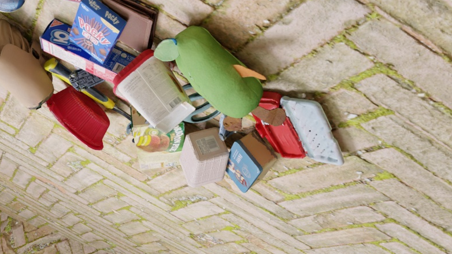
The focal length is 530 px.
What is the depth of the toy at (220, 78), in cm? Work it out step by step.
Edges: (182, 30), (278, 125)
Actual size ≈ 23.6 cm
Size in the image = √((278 - 182)² + (125 - 30)²) = 135 px
Depth = focal length · actual size / size in the image = 530 · 23.6 / 135 = 92.7 cm
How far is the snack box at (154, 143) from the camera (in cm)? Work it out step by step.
Edges: (139, 114), (139, 168)
Actual size ≈ 12.6 cm
Size in the image = 168 - 114 = 54 px
Depth = focal length · actual size / size in the image = 530 · 12.6 / 54 = 123.7 cm
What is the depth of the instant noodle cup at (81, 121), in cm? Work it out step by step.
Edges: (46, 101), (103, 148)
Actual size ≈ 17.7 cm
Size in the image = √((103 - 46)² + (148 - 101)²) = 74 px
Depth = focal length · actual size / size in the image = 530 · 17.7 / 74 = 126.8 cm
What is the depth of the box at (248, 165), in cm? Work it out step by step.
Edges: (229, 176), (266, 144)
Actual size ≈ 10.8 cm
Size in the image = √((266 - 229)² + (176 - 144)²) = 49 px
Depth = focal length · actual size / size in the image = 530 · 10.8 / 49 = 116.8 cm
